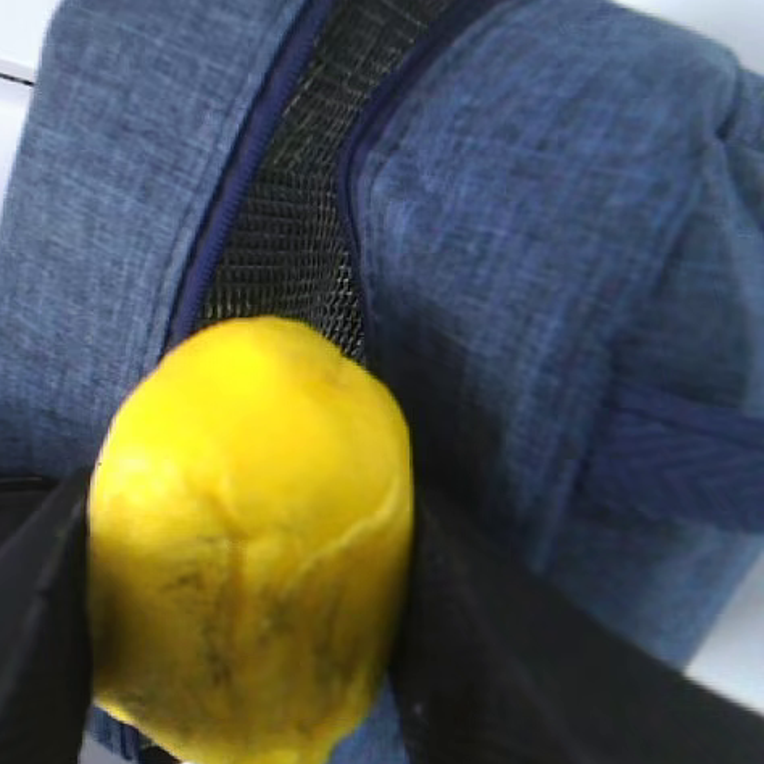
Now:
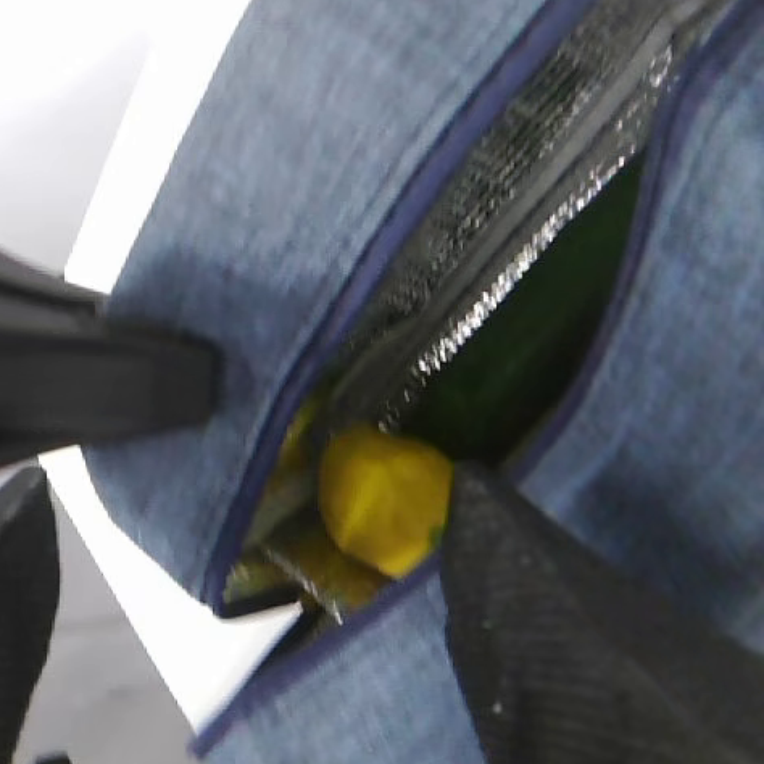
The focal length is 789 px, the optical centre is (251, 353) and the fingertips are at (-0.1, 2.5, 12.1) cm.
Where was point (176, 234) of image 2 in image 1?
[0, 387]
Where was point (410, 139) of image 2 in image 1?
[165, 265]
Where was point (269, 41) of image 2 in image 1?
[35, 198]
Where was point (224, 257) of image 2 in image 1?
[46, 401]
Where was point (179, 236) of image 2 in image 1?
[3, 388]
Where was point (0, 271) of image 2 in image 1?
out of view
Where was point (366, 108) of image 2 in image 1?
[125, 242]
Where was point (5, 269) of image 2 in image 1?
out of view
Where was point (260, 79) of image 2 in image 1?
[36, 231]
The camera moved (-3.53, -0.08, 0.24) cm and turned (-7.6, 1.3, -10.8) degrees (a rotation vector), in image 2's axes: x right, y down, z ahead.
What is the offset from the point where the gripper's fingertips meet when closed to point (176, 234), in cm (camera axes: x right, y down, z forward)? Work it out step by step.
Same point in image 1: (0, 387)
Lens distortion: small
Without the rotation = (0, 387) rotated by (7.6, -1.3, 10.8) degrees = (-14, 232)
Shift in x = -14 - 176 = -190 px
Pixels from centre = -14 - 251 = -265 px
Depth = (focal length * move right - pixels from centre * move ahead) / shift = (789 * (-3.53) - (-265) * 0.24) / (-190) = (-2785.17 - (-63.6)) / (-190) = -2721.57 / (-190) = 14.3 cm
Right of the camera = (x - centre x) * depth / focal length = (176 - 251) * 14.3 / 789 = -1.4 cm
Down from the camera = (y - centre y) * depth / focal length = (234 - 353) * 14.3 / 789 = -2.2 cm
Offset = (right, down, depth) - fingertips = (-1.4, -2.2, 14.3) - (-0.1, 2.5, 12.1) = (-1.3, -4.7, 2.2) cm
Is that point where the fingertips would close? no
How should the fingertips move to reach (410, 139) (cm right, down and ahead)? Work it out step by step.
Same point in image 1: (165, 265)
Lens distortion: small
Without the rotation = (165, 265) rotated by (7.6, -1.3, 10.8) degrees = (173, 140)
Shift in x = 173 - 410 = -237 px
Pixels from centre = 173 - 251 = -78 px
Depth = (focal length * move right - pixels from centre * move ahead) / shift = (789 * (-3.53) - (-78) * 0.24) / (-237) = (-2785.17 - (-18.72)) / (-237) = -2766.45 / (-237) = 11.7 cm
Right of the camera = (x - centre x) * depth / focal length = (410 - 251) * 11.7 / 789 = 2.4 cm
Down from the camera = (y - centre y) * depth / focal length = (139 - 353) * 11.7 / 789 = -3.2 cm
Offset = (right, down, depth) - fingertips = (2.4, -3.2, 11.7) - (-0.1, 2.5, 12.1) = (2.5, -5.7, -0.4) cm
Is that point where the fingertips would close? no
